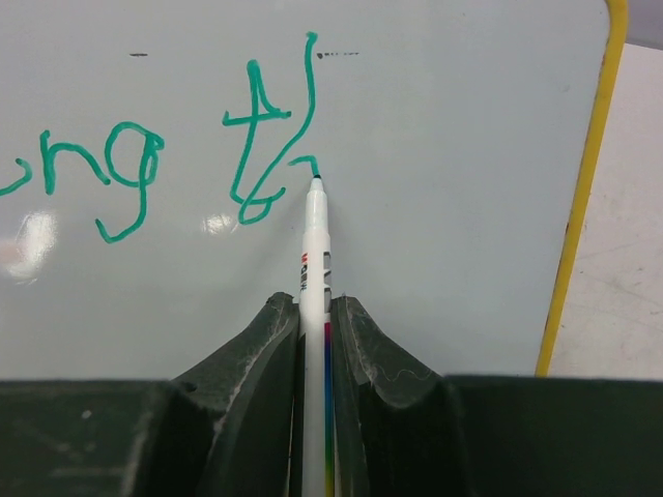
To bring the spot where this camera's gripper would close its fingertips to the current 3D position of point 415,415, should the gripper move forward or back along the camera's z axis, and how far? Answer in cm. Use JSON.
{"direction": "back", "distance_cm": 11.0}

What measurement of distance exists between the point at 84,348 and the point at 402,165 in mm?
162

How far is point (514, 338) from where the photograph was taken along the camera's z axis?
0.215 metres

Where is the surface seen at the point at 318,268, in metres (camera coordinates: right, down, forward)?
(-0.004, 0.006, 0.138)

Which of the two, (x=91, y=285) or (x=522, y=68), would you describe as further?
(x=91, y=285)

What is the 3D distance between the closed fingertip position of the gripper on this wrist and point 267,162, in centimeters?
5.9

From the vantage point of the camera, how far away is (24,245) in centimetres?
17.8

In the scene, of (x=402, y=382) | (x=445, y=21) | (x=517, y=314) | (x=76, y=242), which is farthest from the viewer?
(x=517, y=314)

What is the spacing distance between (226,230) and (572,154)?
0.141 metres

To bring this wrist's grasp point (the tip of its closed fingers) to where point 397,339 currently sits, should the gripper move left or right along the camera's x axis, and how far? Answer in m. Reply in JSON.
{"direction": "right", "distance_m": 0.036}

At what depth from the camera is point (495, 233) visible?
0.191 meters

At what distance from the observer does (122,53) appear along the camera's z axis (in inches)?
5.99

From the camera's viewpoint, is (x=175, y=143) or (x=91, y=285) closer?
(x=175, y=143)

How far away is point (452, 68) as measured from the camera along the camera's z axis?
163 mm

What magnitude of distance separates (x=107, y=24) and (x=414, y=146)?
0.116m

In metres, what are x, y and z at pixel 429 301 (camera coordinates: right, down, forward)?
(0.044, 0.024, 0.203)

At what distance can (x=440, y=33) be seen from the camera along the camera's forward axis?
0.158 metres

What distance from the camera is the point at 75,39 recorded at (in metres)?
0.149

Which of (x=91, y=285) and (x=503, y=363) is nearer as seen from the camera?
(x=91, y=285)

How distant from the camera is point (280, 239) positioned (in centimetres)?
18.5

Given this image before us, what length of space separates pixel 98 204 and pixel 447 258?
14.4 cm

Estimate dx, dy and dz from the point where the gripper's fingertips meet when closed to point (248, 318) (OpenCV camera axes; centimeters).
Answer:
(-3.1, 1.3, 5.1)

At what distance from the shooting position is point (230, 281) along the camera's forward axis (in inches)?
7.54

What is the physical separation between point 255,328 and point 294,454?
32mm

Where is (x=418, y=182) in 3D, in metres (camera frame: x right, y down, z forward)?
(0.034, -0.026, 0.179)

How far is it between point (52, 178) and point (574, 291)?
1.192 ft

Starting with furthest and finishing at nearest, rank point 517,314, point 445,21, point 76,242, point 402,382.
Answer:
point 517,314, point 76,242, point 445,21, point 402,382
